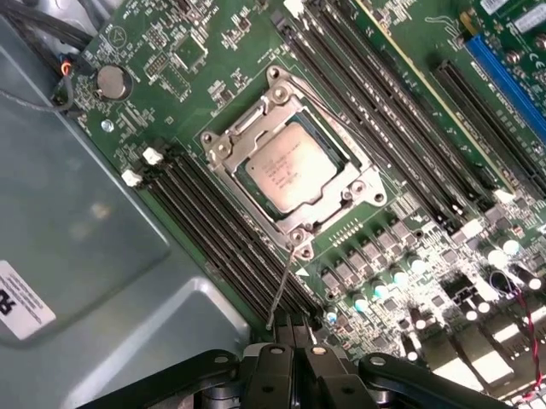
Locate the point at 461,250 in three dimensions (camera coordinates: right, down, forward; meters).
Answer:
(0.113, 0.023, 0.199)

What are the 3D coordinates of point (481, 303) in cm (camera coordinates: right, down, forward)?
(12.0, 5.3, 19.2)

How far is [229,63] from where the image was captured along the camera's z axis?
0.20 m

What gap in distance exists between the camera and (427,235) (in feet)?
0.66

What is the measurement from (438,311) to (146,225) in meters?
0.19

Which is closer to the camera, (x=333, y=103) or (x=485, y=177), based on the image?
(x=485, y=177)

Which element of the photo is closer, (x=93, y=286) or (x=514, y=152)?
(x=93, y=286)

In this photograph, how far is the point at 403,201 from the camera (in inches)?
7.85

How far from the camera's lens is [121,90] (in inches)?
8.32

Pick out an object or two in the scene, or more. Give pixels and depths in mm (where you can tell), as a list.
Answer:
- thin wire lever (281, 290)
- cpu (295, 170): 199 mm
- green motherboard (171, 51): 207 mm

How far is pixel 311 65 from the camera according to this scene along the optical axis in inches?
7.50

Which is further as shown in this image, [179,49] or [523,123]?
[179,49]

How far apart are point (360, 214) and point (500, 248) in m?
0.08

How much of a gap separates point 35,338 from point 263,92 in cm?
16.3

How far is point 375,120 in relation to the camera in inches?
7.52

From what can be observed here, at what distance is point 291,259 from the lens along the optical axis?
0.22 metres

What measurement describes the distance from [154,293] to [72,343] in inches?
2.19

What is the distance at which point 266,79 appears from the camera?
0.20 m
